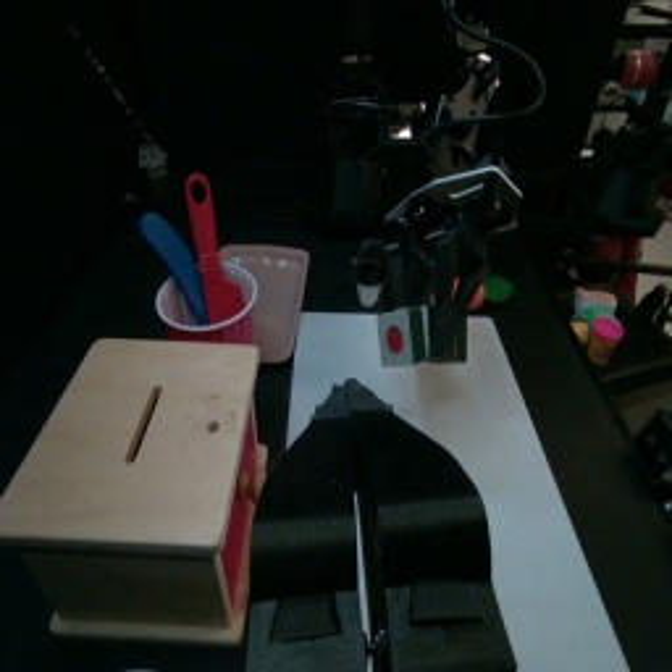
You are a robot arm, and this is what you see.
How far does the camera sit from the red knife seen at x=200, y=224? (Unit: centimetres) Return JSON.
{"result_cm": 40.3}
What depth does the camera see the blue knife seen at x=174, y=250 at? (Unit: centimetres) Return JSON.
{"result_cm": 39.2}
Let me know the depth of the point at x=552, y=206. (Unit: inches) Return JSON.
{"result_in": 33.1}
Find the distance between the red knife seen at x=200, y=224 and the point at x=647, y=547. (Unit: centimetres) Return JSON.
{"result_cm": 46.5}
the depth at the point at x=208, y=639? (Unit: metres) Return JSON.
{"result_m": 0.285}
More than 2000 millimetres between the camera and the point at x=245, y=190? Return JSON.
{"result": false}
